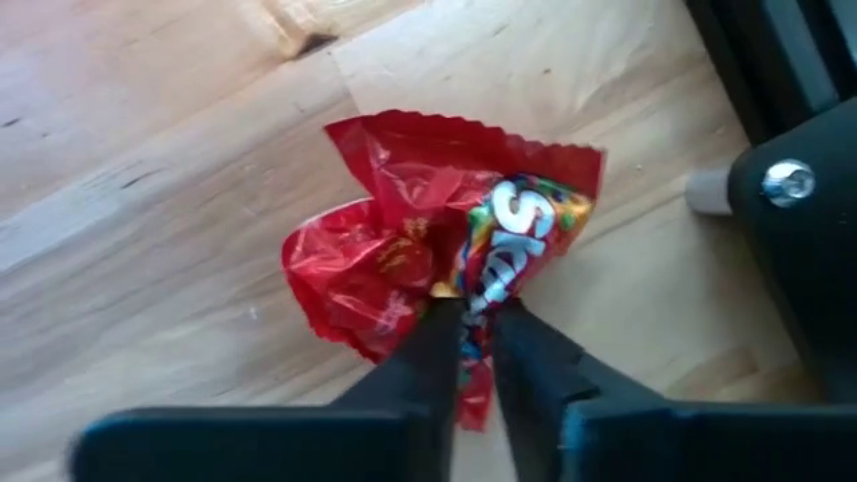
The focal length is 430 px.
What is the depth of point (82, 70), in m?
0.103
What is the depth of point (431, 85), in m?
0.107
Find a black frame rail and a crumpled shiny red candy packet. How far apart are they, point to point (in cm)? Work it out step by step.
Black frame rail: at (792, 201), depth ~ 8.9 cm
Crumpled shiny red candy packet: at (442, 255), depth ~ 9.6 cm
Difference across the image ~ 7.3 cm
Depth difference = 9.6 - 8.9 = 0.7 cm
Straight-line distance = sqrt(difference across the image**2 + depth difference**2) = sqrt(7.3**2 + 0.7**2) = 7.3 cm
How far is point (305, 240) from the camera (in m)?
0.096
